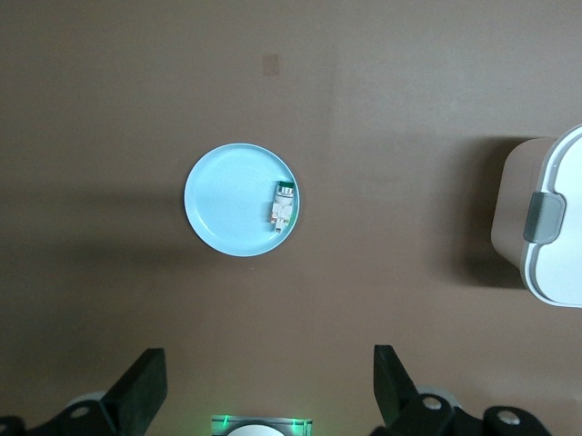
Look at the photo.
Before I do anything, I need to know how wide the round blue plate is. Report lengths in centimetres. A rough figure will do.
About 18cm
